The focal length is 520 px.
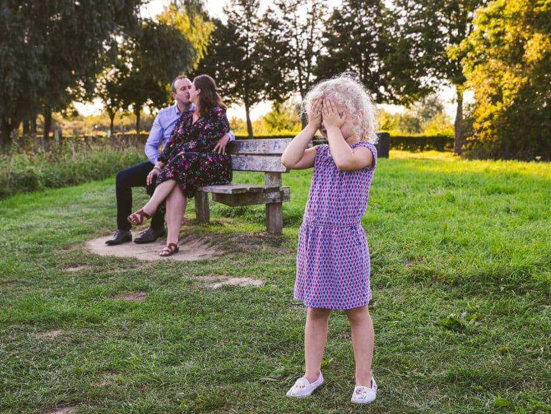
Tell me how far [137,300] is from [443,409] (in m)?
2.39

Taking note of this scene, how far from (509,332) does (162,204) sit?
4217 millimetres

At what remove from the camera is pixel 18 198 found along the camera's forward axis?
9910mm

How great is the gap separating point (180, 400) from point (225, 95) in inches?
1573

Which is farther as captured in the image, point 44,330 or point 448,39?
point 448,39

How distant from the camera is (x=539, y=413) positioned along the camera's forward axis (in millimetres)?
2200

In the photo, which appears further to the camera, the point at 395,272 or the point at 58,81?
the point at 58,81

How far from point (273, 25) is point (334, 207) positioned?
40.7 metres

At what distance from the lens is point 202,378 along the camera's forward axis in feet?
8.46

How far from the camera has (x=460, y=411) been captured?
7.35 feet

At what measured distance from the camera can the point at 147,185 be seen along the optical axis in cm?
601

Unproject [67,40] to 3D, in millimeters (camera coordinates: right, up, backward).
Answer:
(-7475, 5995, -18334)

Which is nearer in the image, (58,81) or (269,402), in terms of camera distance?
(269,402)

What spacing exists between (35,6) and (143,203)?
1241 cm

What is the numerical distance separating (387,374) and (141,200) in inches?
282

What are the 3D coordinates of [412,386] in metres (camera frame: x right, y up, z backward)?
(0.65, -0.85, -2.49)

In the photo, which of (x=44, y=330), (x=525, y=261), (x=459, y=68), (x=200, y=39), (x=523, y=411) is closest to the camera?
(x=523, y=411)

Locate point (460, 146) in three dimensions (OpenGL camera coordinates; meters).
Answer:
(10.07, 3.28, -28.28)

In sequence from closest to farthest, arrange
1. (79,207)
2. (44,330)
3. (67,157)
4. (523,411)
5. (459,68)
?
(523,411) < (44,330) < (79,207) < (67,157) < (459,68)

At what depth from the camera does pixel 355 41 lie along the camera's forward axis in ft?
117

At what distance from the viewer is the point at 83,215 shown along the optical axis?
786 cm

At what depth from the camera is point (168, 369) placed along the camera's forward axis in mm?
2677

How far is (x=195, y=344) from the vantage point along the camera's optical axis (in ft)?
9.86
